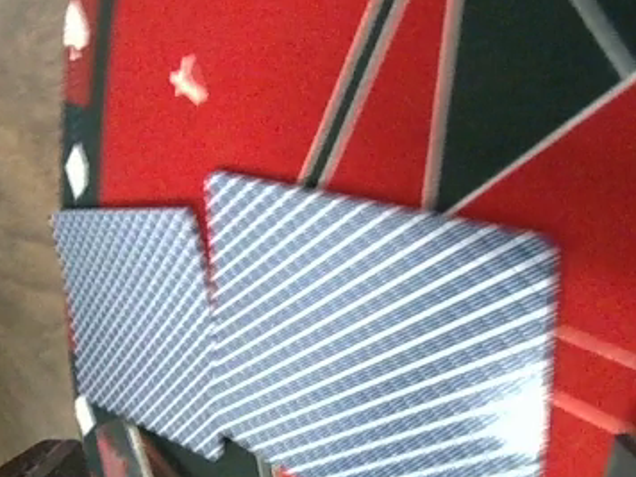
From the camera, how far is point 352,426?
5.33 inches

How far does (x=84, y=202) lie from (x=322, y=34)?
114 millimetres

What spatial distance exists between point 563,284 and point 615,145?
21 millimetres

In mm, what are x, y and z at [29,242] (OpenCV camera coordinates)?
(-106, 1, 257)

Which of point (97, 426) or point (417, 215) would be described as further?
point (97, 426)

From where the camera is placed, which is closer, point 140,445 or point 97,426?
point 140,445

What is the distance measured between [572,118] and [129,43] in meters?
0.12

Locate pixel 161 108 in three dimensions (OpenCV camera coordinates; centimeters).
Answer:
(-3.8, -3.2, 17.0)

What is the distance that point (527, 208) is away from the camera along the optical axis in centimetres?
10.0

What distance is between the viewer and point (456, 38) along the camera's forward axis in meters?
0.10

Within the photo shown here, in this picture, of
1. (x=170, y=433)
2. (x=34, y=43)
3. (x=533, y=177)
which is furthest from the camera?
(x=34, y=43)

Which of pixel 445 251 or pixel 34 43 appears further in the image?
pixel 34 43

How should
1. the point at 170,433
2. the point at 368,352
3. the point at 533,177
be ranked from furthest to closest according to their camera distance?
the point at 170,433, the point at 368,352, the point at 533,177

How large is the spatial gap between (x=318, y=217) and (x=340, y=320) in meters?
0.02

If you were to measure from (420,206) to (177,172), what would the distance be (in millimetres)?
75

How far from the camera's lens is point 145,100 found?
17.5 centimetres

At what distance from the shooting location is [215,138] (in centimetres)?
15.5

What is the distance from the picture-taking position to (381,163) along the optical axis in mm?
120

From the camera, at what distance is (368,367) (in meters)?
0.13

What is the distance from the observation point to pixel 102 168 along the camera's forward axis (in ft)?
0.65

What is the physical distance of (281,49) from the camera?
0.441 feet

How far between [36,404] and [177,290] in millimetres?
141

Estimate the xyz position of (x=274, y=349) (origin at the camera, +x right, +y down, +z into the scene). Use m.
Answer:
(-0.009, 0.024, 0.150)
